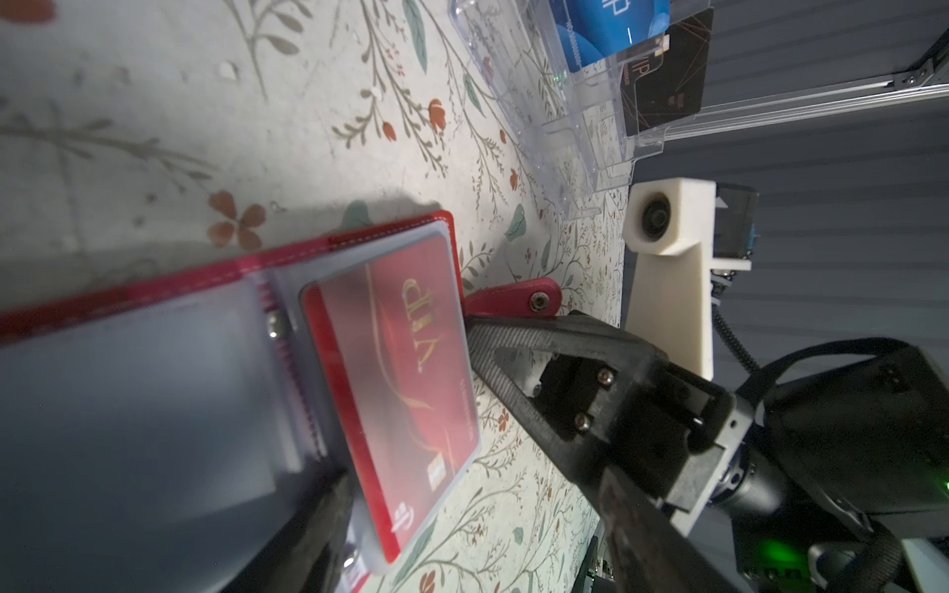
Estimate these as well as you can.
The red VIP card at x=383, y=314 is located 5.3 cm from the end effector's fingertips.
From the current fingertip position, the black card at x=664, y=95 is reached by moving 13.8 cm to the right, 10.1 cm up and 21.5 cm forward.
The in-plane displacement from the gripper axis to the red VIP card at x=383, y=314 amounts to 2.6 cm to the left and 4.2 cm up.
